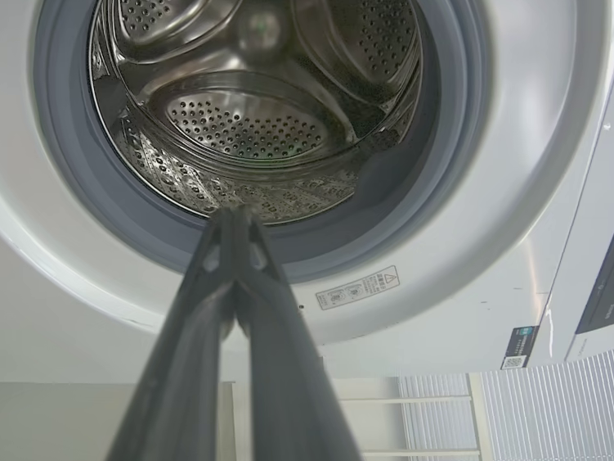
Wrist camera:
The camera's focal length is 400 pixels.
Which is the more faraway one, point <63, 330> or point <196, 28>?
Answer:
point <196, 28>
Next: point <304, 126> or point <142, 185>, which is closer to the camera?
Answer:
point <142, 185>
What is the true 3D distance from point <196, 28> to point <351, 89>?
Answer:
278 mm
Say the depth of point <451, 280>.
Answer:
401 mm
